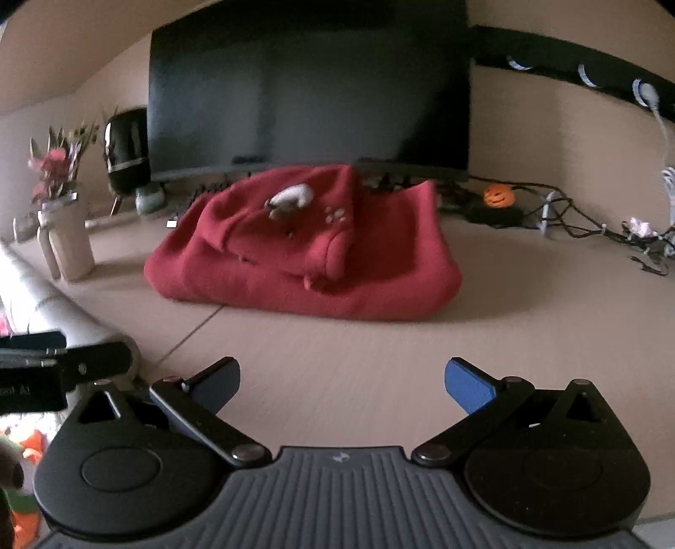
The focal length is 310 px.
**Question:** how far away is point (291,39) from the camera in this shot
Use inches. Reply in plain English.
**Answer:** Point (291,39) appears at a camera distance of 16.1 in.

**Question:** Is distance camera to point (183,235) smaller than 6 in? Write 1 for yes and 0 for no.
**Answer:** 0

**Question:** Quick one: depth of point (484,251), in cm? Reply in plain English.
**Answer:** Point (484,251) has a depth from the camera of 42.2 cm.

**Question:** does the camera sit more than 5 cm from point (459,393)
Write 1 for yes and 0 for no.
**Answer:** 1

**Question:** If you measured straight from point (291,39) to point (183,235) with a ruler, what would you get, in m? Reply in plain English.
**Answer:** The distance from point (291,39) to point (183,235) is 0.380 m.

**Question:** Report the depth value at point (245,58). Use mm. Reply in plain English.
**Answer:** From where the picture was taken, point (245,58) is about 445 mm away.

